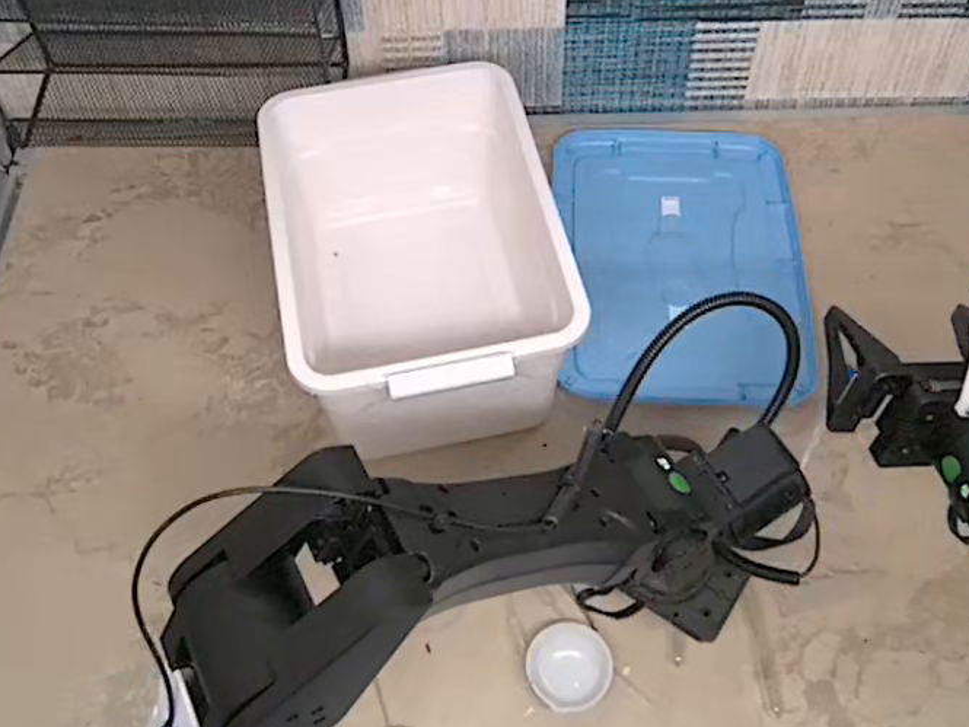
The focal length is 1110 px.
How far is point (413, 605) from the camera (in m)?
0.484
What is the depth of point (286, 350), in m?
0.843
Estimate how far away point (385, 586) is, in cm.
48.9
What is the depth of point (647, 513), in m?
0.621
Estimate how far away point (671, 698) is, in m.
0.836
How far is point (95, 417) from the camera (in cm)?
101.1
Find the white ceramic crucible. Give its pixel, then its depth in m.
(569, 665), 0.844 m
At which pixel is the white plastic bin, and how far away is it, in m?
(430, 297), 1.070 m
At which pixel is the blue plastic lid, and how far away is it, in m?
(646, 226), 1.139 m
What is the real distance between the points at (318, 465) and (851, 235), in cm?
77.5
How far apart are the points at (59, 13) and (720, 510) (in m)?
0.847
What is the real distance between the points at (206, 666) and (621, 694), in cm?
43.4
